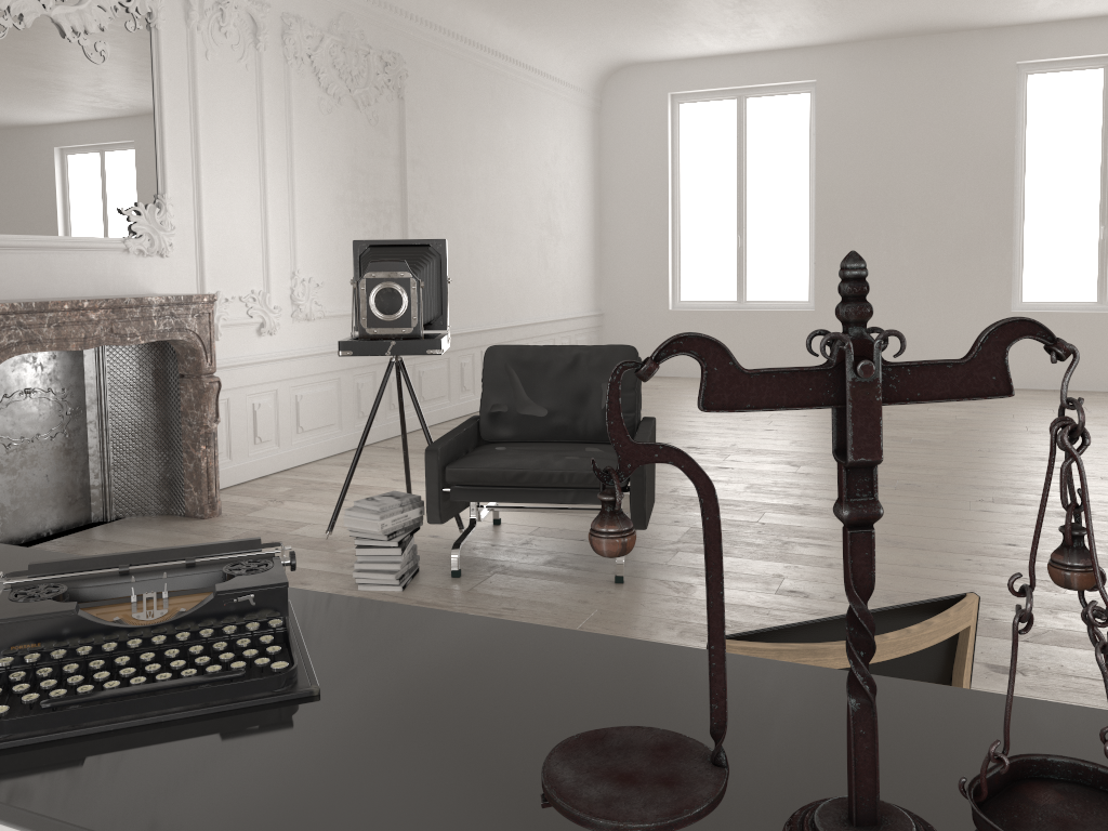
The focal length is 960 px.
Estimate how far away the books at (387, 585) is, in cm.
420.3
